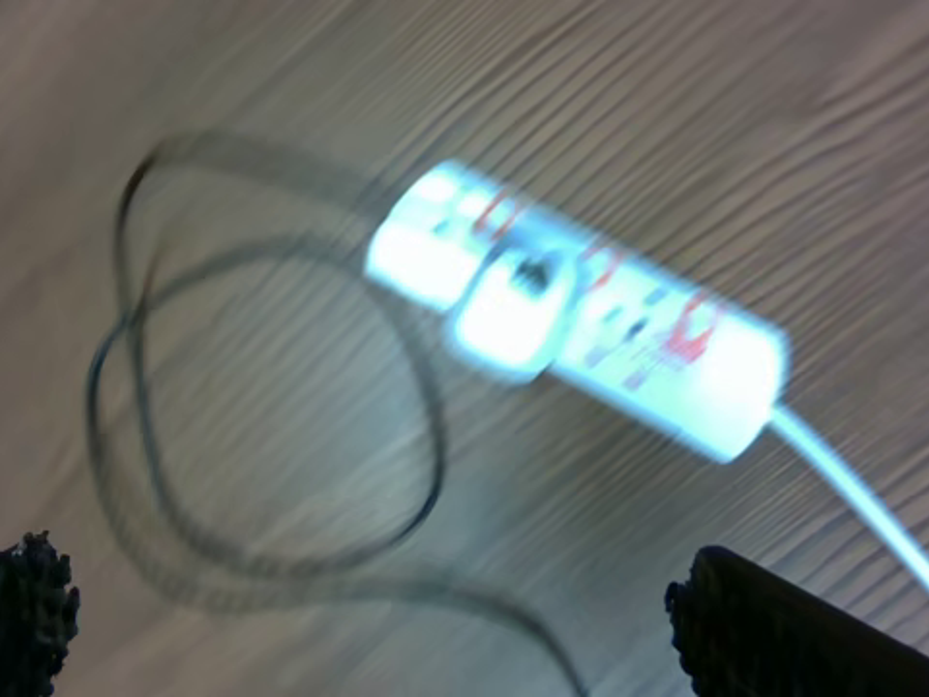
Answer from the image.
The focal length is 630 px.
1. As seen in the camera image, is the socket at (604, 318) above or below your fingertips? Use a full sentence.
The socket at (604, 318) appears above the fingertips in the camera image.
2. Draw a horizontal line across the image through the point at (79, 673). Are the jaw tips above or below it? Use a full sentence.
The jaw tips appear above the point at (79, 673) in the image.
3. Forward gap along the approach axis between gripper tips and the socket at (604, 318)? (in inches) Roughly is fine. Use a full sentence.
Ignoring sideways offset, the socket at (604, 318) is ahead of the fingertips along the gripper's axis by 8 inches.
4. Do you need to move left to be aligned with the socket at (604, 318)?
nope
